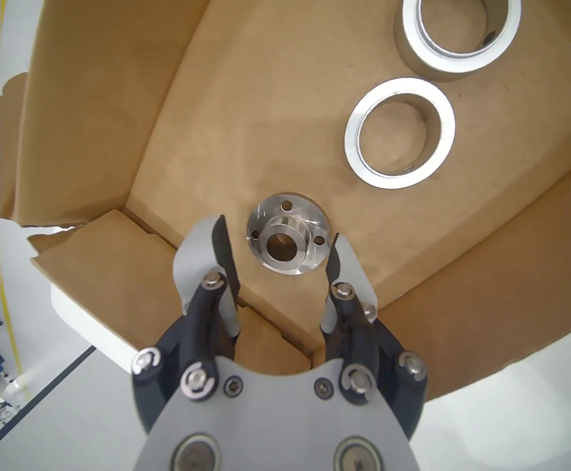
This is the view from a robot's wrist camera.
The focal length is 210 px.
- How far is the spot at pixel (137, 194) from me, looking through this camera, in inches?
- 6.5 in
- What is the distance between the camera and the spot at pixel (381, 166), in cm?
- 11.5 cm
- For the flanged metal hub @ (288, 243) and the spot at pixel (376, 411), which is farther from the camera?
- The flanged metal hub @ (288, 243)
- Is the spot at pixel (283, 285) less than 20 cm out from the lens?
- Yes
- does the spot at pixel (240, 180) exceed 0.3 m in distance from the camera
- No
